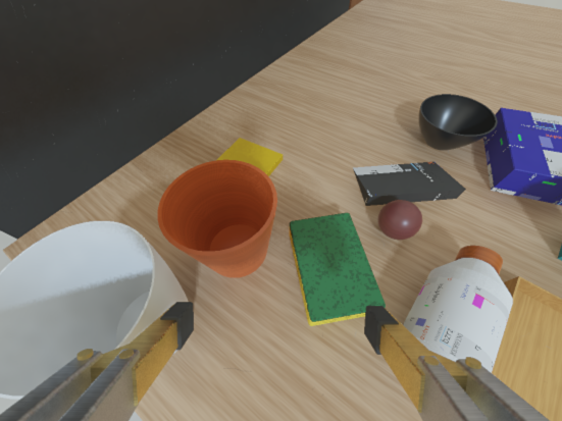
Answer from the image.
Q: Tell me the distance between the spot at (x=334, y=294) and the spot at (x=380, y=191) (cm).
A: Roughly 13.6 centimetres.
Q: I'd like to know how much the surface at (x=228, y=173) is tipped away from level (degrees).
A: Roughly 80 degrees.
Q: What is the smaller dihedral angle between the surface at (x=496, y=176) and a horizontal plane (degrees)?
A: Roughly 90 degrees.
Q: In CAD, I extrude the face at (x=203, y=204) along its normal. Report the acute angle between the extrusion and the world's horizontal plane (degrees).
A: Roughly 10 degrees.
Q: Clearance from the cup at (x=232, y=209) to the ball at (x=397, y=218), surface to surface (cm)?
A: Roughly 10.9 centimetres.
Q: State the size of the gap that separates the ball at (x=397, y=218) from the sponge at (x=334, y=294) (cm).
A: Roughly 2.8 centimetres.
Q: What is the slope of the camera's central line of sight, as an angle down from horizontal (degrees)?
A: Roughly 54 degrees.
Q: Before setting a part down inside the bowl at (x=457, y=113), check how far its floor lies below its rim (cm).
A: Roughly 3.8 centimetres.
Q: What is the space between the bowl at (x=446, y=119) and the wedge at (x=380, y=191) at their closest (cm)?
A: Roughly 1.9 centimetres.
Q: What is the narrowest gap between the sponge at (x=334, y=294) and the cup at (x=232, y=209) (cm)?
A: Roughly 2.0 centimetres.
